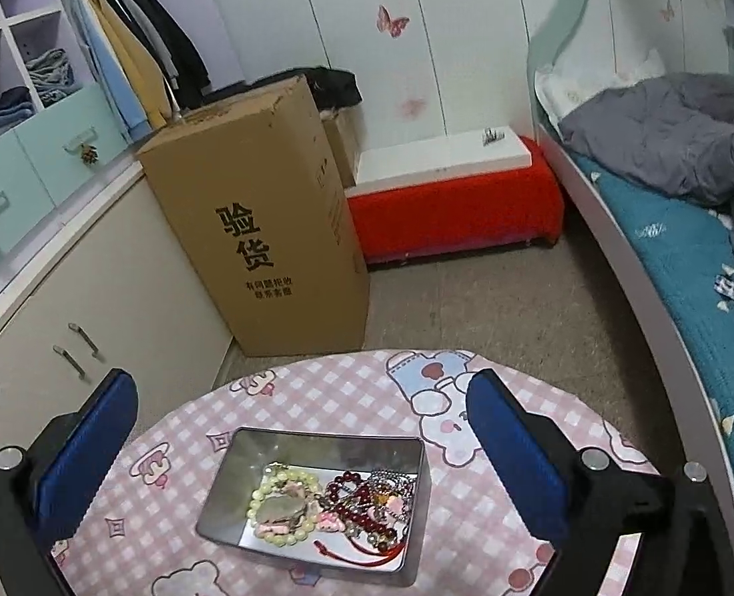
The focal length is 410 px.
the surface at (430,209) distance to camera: 138 cm
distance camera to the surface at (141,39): 96 cm
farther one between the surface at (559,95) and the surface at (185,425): the surface at (559,95)
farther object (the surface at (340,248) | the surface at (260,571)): the surface at (340,248)
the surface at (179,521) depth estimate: 30 cm
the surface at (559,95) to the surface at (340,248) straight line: 98 cm
